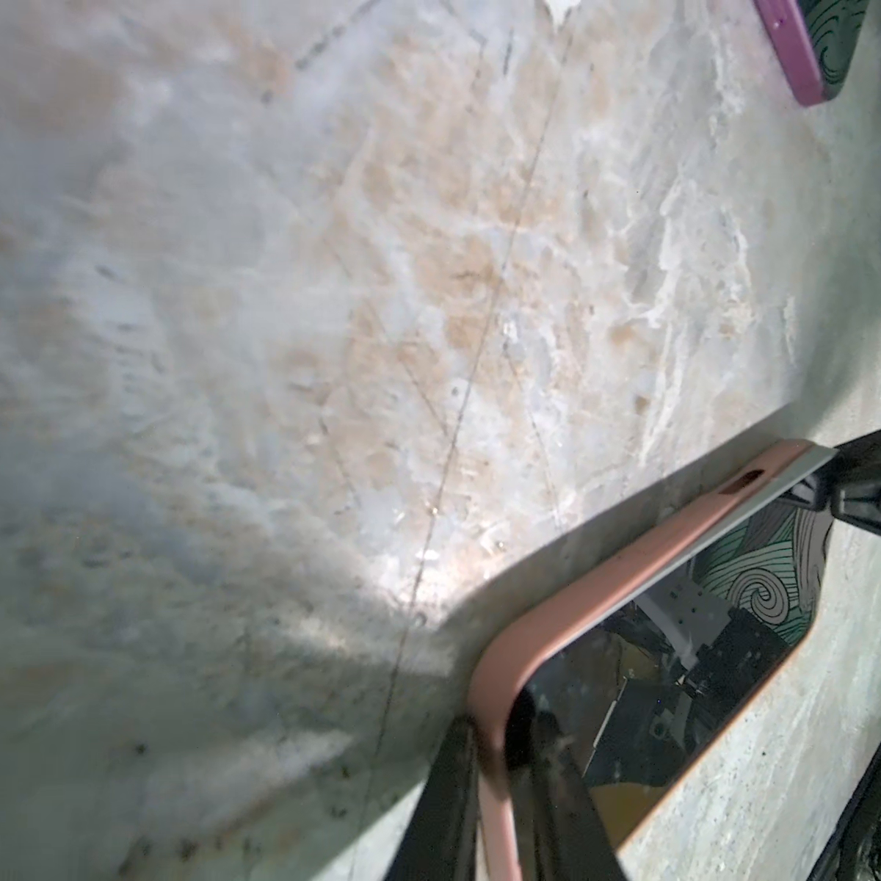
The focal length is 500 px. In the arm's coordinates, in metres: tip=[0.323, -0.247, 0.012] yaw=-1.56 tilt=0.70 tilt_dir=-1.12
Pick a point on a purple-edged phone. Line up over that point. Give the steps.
Purple-edged phone: at (807, 53)
Where the gripper would land: (496, 740)
Error right in the picture ≈ 0.098 m
Error up in the picture ≈ 0.138 m
Picture right, in the arm's axes = (cos(yaw), sin(yaw)) = (cos(-1.56), sin(-1.56)) = (0.011, -1.000)
Picture up, in the arm's axes = (-sin(yaw), cos(yaw)) = (1.000, 0.011)
Move = error right * picture right + error up * picture up = 0.098 * (0.011, -1.000) + 0.138 * (1.000, 0.011) = (0.139, -0.096) m
Goal = tip + move = (0.323, -0.247) + (0.139, -0.096) = (0.462, -0.343) m
Distance to move = sqrt(0.139^2 + (-0.096)^2) = 0.169 m
Lined up already (within 0.02 m)? 0.169 >= 0.02, so no
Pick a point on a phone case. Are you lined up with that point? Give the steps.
Phone case: at (557, 622)
Where the gripper would land: (496, 740)
Error right in the picture ≈ 0.013 m
Error up in the picture ≈ 0.019 m
Picture right, in the arm's axes = (cos(yaw), sin(yaw)) = (cos(-1.56), sin(-1.56)) = (0.011, -1.000)
Picture up, in the arm's axes = (-sin(yaw), cos(yaw)) = (1.000, 0.011)
Move = error right * picture right + error up * picture up = 0.013 * (0.011, -1.000) + 0.019 * (1.000, 0.011) = (0.019, -0.013) m
Goal = tip + move = (0.323, -0.247) + (0.019, -0.013) = (0.342, -0.260) m
Distance to move = sqrt(0.019^2 + (-0.013)^2) = 0.023 m
Lined up (within 0.02 m)? 0.023 >= 0.02, so no
